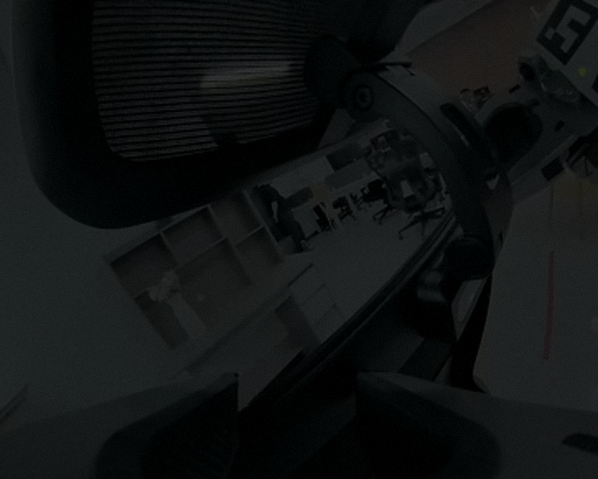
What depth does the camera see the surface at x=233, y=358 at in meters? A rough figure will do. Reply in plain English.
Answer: Looks like 1.4 metres.
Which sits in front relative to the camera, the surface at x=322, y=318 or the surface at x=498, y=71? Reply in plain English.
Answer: The surface at x=322, y=318.
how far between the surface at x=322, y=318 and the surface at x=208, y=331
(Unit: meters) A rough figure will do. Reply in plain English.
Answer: It comes to 0.6 metres.
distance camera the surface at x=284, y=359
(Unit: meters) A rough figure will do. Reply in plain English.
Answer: Maybe 1.4 metres.
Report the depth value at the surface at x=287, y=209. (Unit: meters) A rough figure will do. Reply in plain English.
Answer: Roughly 4.4 metres.
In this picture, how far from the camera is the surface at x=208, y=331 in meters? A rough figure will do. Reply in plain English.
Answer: 1.1 metres, roughly.
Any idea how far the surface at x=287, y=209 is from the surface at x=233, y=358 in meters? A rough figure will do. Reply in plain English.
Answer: I'd say 3.3 metres.
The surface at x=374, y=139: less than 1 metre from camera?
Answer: No
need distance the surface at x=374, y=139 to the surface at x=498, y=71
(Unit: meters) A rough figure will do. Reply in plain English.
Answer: Somewhere around 3.9 metres.
